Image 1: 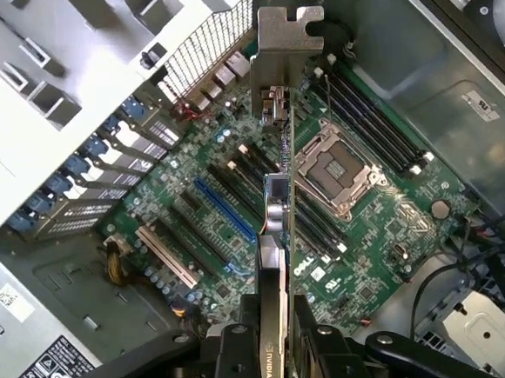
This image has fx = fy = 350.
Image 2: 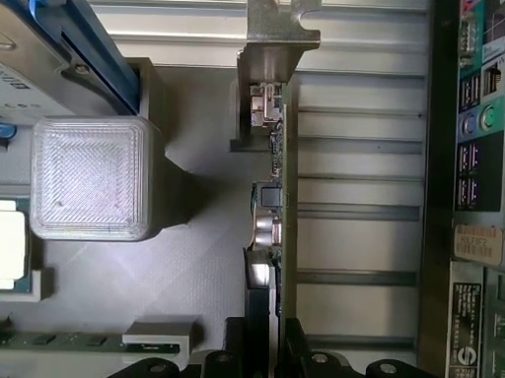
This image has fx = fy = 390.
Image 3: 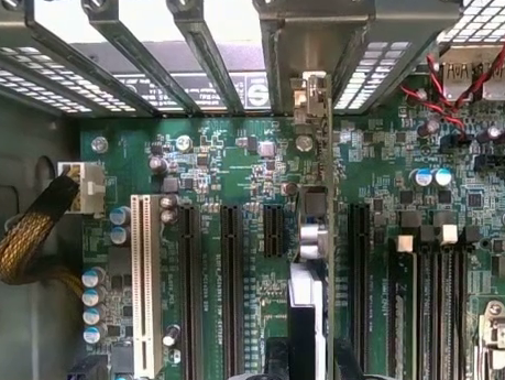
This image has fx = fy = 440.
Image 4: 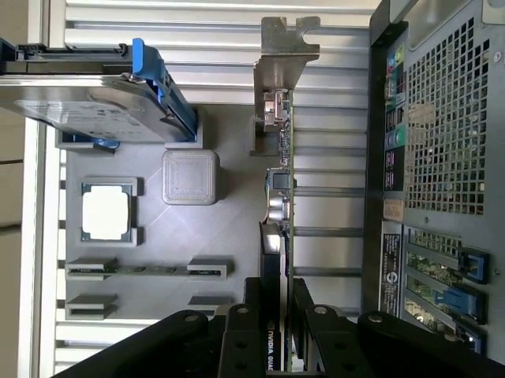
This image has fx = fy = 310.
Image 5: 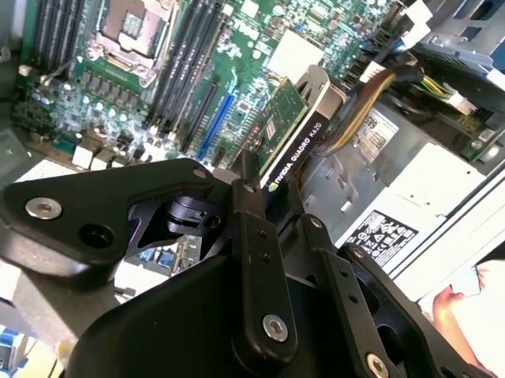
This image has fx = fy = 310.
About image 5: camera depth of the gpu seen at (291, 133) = 12.7 centimeters.
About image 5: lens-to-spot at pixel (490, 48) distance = 20.8 centimeters.
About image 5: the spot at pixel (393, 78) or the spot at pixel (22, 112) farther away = The spot at pixel (22, 112).
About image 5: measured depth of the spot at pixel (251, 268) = 7.6 centimeters.
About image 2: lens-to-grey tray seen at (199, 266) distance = 22.2 centimeters.
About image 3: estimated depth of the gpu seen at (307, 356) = 14.1 centimeters.
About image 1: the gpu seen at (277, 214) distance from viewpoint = 16.7 centimeters.
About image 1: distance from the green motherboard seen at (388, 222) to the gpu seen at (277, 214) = 25.2 centimeters.
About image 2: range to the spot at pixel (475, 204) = 19.5 centimeters.
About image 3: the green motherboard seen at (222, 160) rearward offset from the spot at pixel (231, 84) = 4.7 centimeters.
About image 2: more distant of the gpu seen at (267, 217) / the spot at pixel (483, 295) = The spot at pixel (483, 295).
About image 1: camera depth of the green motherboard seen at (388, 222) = 37.7 centimeters.
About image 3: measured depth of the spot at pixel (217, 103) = 19.4 centimeters.
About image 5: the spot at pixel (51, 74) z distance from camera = 31.9 centimeters.
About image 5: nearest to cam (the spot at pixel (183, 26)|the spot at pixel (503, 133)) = The spot at pixel (503, 133).
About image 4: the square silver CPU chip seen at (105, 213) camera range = 28.2 centimeters.
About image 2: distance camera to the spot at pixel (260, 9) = 13.4 centimeters.
